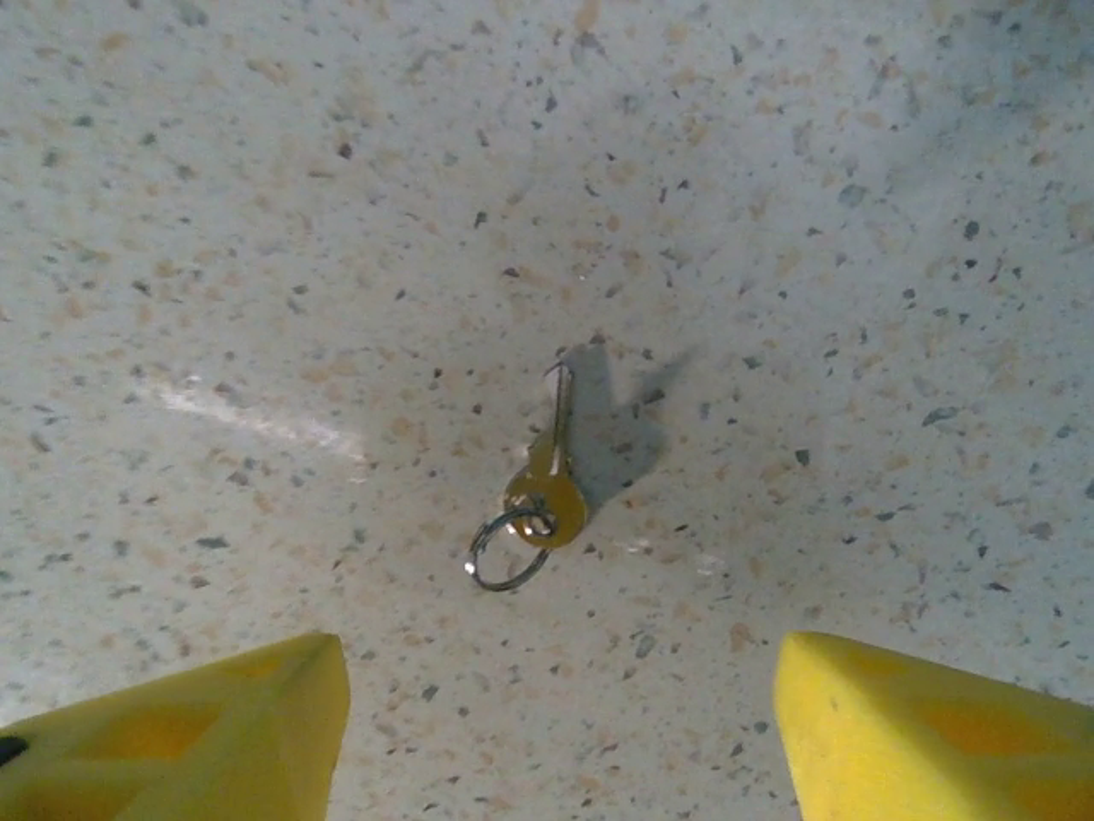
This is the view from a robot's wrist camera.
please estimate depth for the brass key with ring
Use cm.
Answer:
10.8
